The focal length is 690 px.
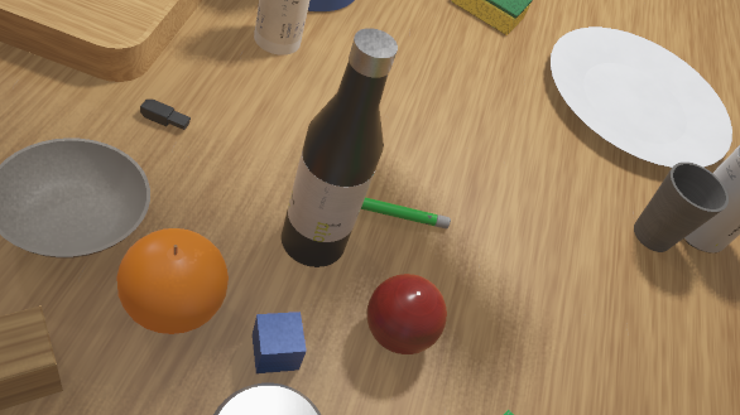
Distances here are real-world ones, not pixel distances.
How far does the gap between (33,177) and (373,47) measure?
324 millimetres

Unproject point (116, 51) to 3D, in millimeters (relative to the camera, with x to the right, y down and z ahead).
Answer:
(-239, -148, 666)

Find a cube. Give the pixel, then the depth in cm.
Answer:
(278, 342), 52.7 cm

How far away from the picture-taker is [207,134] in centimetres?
68.3

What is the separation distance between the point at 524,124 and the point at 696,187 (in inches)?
8.04

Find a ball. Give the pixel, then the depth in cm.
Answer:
(407,314), 53.9 cm

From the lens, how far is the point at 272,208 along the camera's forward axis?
2.121 feet

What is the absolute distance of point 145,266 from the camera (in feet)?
1.639

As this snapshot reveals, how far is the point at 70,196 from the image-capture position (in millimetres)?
598

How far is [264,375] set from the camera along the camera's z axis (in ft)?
1.787

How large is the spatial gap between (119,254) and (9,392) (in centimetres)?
14.3

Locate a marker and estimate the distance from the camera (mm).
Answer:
[405, 213], 669 mm

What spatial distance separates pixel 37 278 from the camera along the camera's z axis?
0.550 m

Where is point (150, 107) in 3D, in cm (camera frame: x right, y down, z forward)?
(-20.8, -9.5, 66.8)

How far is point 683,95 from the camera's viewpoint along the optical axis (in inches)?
36.40

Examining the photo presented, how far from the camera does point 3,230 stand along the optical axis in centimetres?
53.9
